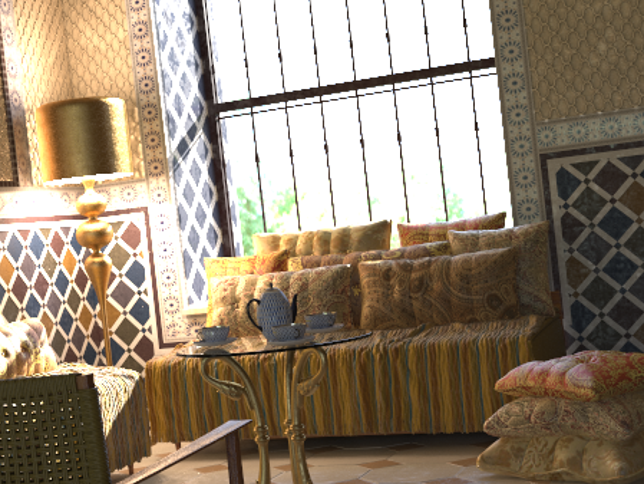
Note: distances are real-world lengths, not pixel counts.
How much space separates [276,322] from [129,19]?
4.68 m

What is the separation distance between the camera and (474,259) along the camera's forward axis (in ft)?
30.3

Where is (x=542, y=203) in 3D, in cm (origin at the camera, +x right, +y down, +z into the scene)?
(163, -29, 976)

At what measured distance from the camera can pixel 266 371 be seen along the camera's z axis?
29.9 ft

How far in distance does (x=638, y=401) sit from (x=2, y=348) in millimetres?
3977

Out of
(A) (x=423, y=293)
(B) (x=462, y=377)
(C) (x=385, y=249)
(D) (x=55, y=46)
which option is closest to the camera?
(B) (x=462, y=377)

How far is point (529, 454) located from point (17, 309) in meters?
4.34

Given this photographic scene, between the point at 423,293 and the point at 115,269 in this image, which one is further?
the point at 115,269

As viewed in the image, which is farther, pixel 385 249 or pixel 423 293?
pixel 385 249

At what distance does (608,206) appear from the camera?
961 cm

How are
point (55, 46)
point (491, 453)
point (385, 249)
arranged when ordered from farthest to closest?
point (55, 46) > point (385, 249) > point (491, 453)

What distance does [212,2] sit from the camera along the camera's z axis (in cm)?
1203

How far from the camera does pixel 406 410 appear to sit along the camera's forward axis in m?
8.77

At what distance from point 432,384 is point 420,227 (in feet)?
5.32

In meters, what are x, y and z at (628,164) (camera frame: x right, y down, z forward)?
(2.20, -0.56, 9.56)

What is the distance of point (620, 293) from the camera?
9614 mm

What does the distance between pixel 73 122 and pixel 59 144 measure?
0.21 metres

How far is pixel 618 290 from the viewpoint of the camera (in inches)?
379

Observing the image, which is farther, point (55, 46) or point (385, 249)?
point (55, 46)

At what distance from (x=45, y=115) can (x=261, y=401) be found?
2.86 meters

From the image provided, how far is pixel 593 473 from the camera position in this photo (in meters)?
7.20

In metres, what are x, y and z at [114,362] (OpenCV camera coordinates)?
(-1.82, 1.06, 11.03)

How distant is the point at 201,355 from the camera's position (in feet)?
21.9
